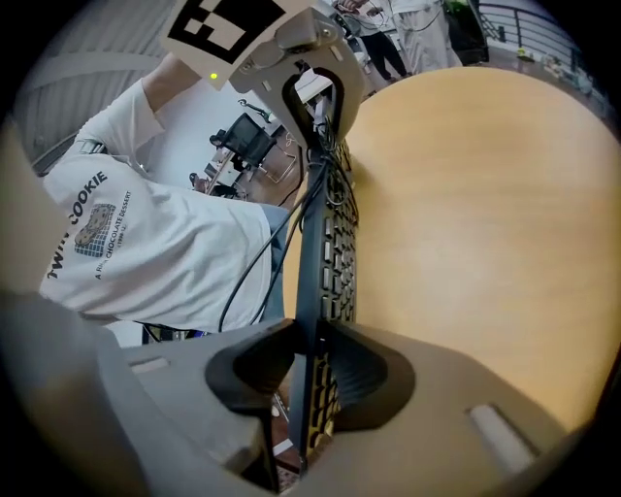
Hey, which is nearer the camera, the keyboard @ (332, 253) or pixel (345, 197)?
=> the keyboard @ (332, 253)
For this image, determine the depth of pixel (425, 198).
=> 17.6 centimeters
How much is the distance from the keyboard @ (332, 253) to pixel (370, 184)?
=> 18.8 centimeters
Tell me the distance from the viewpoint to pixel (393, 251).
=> 18.8 centimeters
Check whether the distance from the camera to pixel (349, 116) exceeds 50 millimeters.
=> yes
